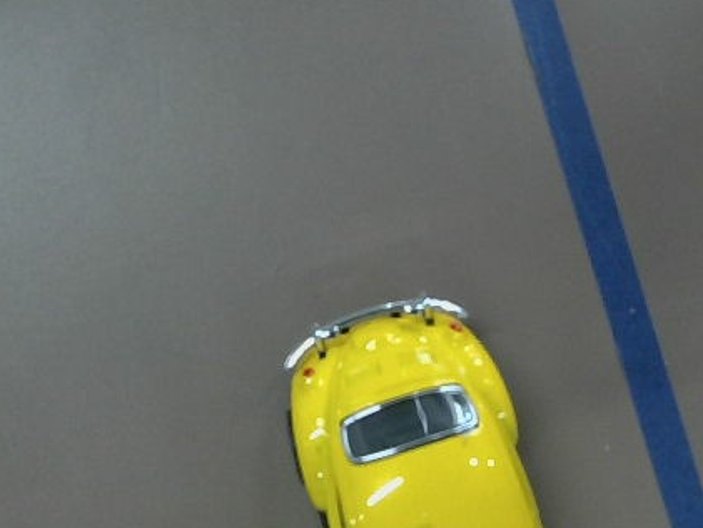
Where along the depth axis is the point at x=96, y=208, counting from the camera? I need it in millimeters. 183 mm
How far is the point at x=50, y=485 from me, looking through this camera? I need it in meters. 0.177 m
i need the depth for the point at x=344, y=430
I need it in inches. 5.9 in
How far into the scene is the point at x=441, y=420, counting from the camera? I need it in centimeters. 14.9 cm
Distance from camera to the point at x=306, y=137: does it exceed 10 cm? yes
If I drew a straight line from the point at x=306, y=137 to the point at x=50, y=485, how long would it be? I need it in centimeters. 10.0 cm
